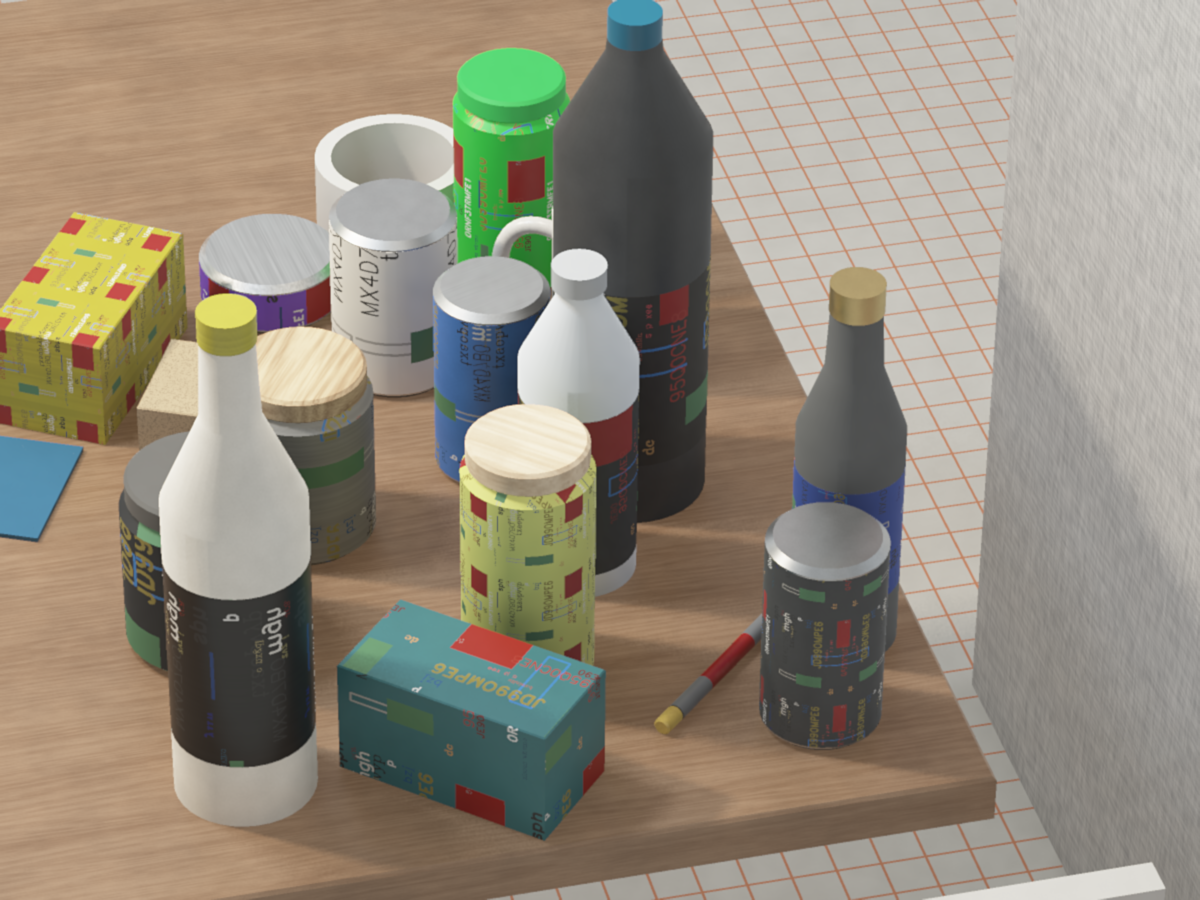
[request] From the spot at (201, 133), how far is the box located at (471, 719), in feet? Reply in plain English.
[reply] A string stretched from the spot at (201, 133) to the box located at (471, 719) would measure 2 ft.
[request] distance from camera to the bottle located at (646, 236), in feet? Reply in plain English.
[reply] In this image, the depth of the bottle located at (646, 236) is roughly 9 ft.
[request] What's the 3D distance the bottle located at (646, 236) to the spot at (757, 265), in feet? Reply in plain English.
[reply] The segment joining the bottle located at (646, 236) and the spot at (757, 265) has a length of 5 ft.
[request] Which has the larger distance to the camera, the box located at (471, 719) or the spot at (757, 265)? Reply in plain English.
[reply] Of the box located at (471, 719) and the spot at (757, 265), the more remote from the camera is the spot at (757, 265).
